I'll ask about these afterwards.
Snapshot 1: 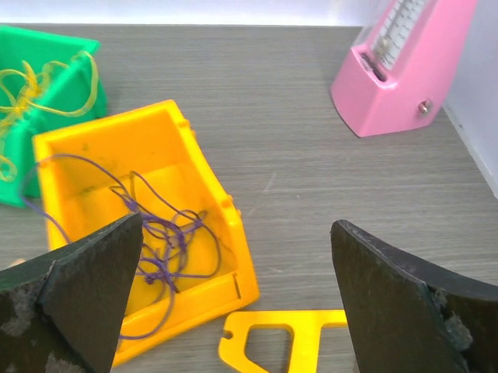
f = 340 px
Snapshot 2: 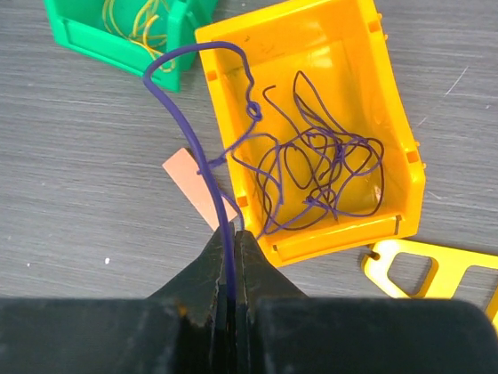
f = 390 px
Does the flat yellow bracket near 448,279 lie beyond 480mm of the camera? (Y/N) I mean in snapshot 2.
N.
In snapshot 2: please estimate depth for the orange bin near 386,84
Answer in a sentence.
I'd estimate 249mm.
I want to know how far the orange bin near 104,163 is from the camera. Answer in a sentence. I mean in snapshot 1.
The depth is 305mm.
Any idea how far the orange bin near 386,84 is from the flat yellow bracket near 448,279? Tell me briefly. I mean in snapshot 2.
Somewhere around 163mm.
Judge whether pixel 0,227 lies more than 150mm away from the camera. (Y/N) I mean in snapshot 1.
Y.
